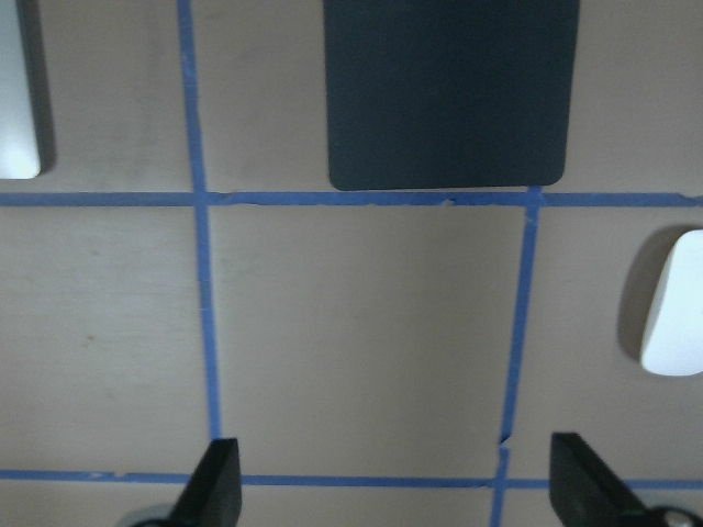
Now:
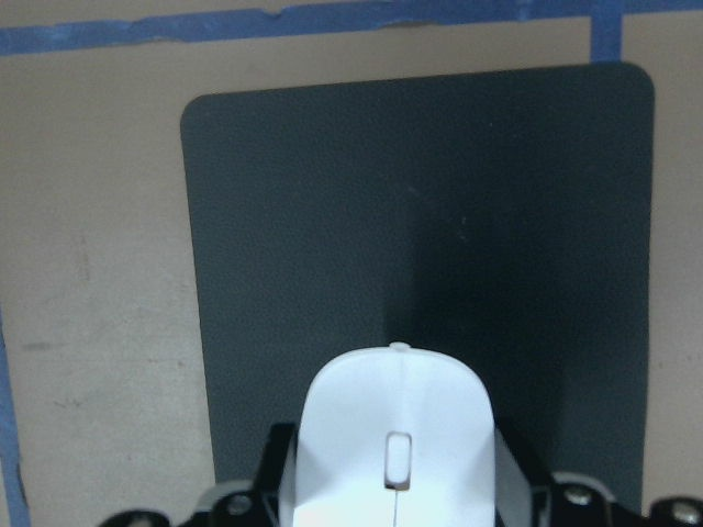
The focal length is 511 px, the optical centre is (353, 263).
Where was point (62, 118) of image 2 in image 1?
out of view
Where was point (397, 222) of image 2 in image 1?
out of view
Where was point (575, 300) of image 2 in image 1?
out of view
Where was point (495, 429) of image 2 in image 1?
on the gripper
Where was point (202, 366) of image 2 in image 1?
[320, 30]
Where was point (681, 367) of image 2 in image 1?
[594, 28]
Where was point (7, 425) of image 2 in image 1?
[187, 75]
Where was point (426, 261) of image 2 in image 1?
out of view
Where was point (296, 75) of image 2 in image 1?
out of view
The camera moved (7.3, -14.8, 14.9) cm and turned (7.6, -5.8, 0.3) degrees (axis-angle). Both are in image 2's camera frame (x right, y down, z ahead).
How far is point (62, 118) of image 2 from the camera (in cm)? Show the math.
In image 1: out of view, so can't triangulate
Depth ≈ 19.5 cm
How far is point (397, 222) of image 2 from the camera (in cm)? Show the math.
In image 1: out of view, so can't triangulate
Depth ≈ 18.6 cm
